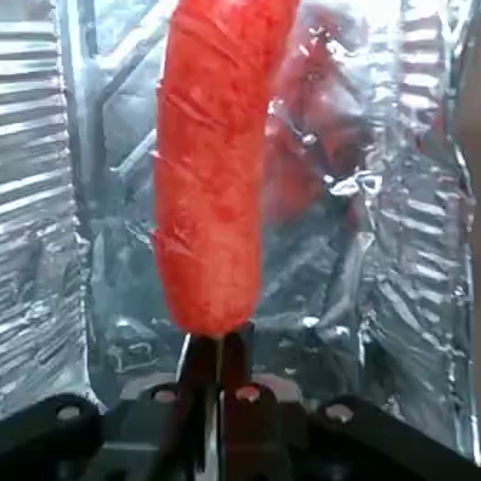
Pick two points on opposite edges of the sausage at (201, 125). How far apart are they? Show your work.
Actual size: about 2.3 cm
Endpoints: (158, 119), (264, 134)
Size in pixels = sqrt((264 - 158)^2 + (134 - 119)^2) = 107 px
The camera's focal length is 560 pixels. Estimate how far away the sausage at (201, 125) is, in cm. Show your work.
Distance from the camera = focal length * actual size / size in pixels = 560 * 2.3 / 107 = 12.0 cm
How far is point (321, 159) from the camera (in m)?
0.171
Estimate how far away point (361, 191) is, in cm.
16.9
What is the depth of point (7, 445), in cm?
9.3
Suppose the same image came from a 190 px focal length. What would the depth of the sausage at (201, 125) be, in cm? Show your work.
Distance from the camera = focal length * actual size / size in pixels = 190 * 2.3 / 107 = 4.1 cm
